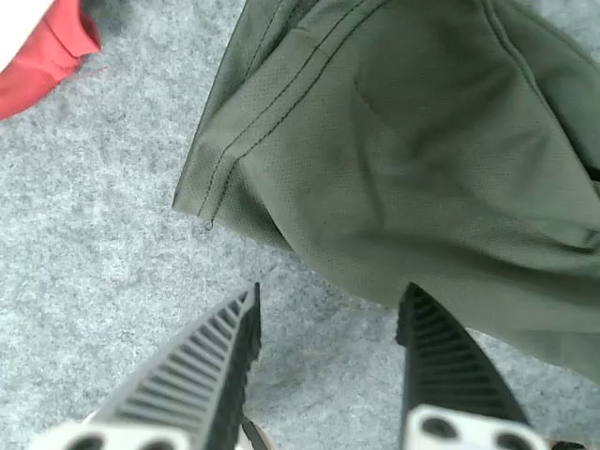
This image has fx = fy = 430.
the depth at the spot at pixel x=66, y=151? 189 mm
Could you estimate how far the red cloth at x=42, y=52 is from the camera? 151 mm
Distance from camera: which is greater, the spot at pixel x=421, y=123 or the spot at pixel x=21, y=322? the spot at pixel x=21, y=322
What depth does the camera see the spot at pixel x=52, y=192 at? 200 mm
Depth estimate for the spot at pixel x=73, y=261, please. 219 mm
